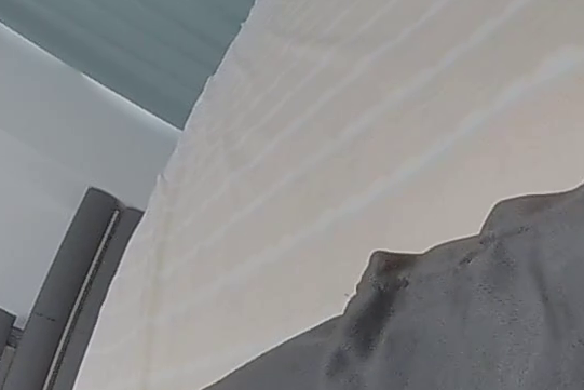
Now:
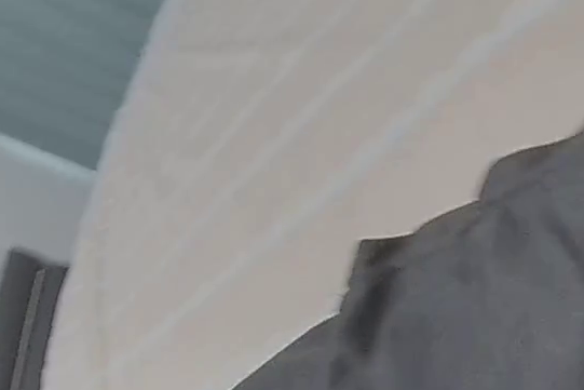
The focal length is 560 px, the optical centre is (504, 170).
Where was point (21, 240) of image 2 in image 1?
[100, 182]
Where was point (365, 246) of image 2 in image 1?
[378, 257]
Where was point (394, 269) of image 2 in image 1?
[401, 282]
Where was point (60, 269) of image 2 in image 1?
[135, 214]
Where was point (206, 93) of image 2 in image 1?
[286, 80]
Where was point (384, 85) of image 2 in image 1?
[433, 108]
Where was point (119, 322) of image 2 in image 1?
[173, 278]
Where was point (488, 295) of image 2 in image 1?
[469, 322]
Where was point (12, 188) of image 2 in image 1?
[100, 134]
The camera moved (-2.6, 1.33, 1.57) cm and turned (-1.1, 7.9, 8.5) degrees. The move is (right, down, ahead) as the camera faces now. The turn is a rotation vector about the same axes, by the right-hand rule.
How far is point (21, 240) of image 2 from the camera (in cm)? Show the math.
In image 1: (100, 182)
Lens distortion: too large to triangulate
Depth ~ 184.6 cm
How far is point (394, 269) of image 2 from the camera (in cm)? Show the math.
In image 1: (401, 282)
Lens distortion: small
Corrected for the turn = (401, 282) rotated by (1.1, -7.9, -8.5) degrees = (337, 295)
Parallax in x = 337 - 394 = -57 px
Pixels from centre = 337 - 504 = -167 px
Depth = (focal length * move right - pixels from centre * move ahead) / parallax = (560 * (-2.6) - (-167) * 1.57) / (-57) = (-1456 - (-262.19)) / (-57) = -1193.81 / (-57) = 20.9 cm
